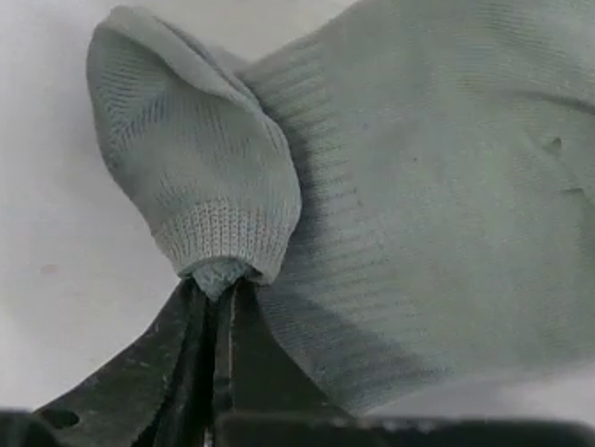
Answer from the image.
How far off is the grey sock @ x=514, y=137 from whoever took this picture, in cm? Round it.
13 centimeters or so.
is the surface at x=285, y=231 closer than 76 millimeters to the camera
No
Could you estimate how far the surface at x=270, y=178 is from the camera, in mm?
Looks like 142 millimeters.
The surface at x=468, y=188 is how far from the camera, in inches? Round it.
Approximately 5 inches.
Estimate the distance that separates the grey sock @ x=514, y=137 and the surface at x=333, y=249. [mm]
That's roughly 42 millimeters.
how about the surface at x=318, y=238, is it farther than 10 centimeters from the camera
Yes
